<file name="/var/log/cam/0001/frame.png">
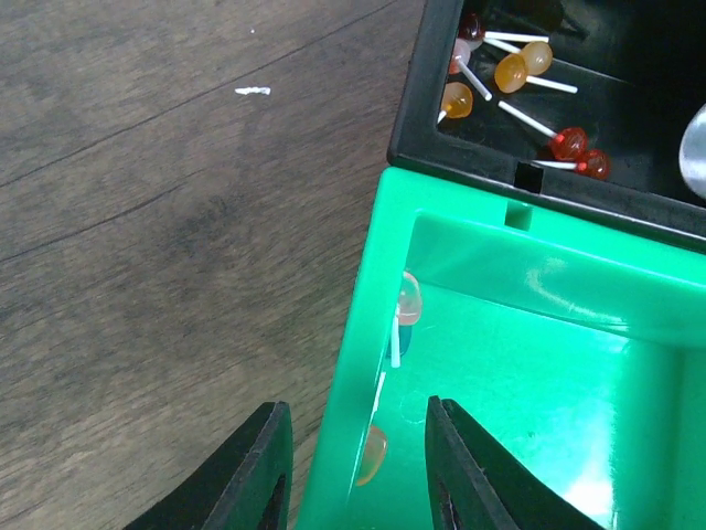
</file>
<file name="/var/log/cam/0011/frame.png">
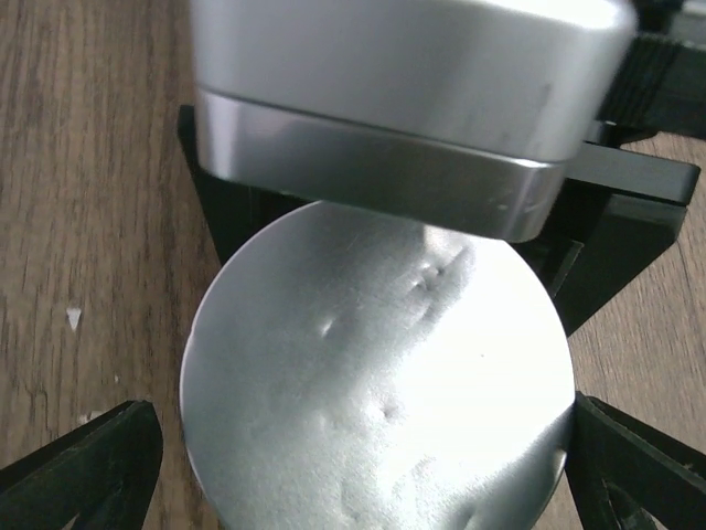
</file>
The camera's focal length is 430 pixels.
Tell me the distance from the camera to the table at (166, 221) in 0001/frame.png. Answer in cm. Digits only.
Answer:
17
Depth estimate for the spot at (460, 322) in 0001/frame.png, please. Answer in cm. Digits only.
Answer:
18
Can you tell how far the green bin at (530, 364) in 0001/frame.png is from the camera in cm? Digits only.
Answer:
18
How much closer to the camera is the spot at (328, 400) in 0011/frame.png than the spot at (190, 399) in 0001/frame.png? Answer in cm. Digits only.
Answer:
8
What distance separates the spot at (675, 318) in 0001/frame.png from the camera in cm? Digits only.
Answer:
14
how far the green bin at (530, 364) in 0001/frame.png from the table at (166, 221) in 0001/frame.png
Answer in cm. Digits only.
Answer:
16
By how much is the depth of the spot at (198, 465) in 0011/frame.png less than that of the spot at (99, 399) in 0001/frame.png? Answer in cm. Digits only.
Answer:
8
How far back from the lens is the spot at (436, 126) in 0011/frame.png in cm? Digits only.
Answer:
4
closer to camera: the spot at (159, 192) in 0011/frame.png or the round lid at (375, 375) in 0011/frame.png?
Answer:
round lid at (375, 375) in 0011/frame.png
